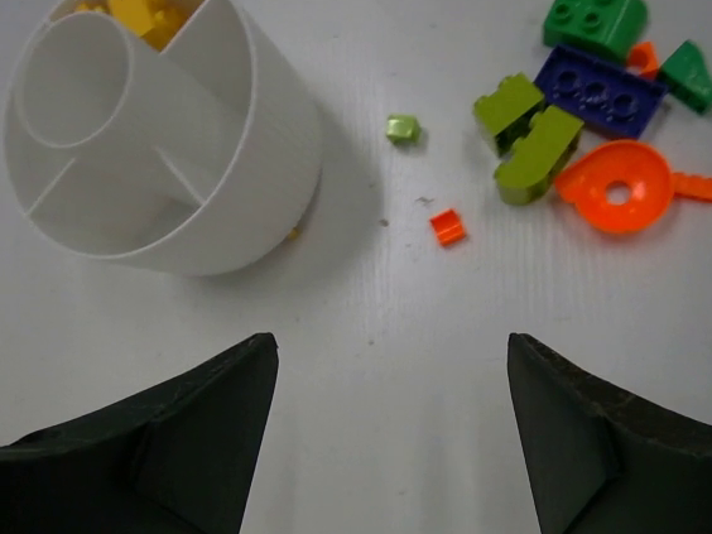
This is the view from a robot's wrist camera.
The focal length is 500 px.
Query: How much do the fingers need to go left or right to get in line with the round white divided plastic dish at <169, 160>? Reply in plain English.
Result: The TCP must translate sideways to align with the round white divided plastic dish at <169, 160>, by 10.4 cm left.
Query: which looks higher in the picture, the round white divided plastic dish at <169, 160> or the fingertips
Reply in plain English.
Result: The round white divided plastic dish at <169, 160> is higher in the picture.
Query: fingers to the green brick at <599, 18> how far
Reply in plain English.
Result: The Euclidean distance from the gripper fingertips to the green brick at <599, 18> is 21.2 cm.
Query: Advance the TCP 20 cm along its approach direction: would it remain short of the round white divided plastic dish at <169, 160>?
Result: Nope
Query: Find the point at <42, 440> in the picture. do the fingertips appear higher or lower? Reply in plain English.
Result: The fingertips are higher in the picture.
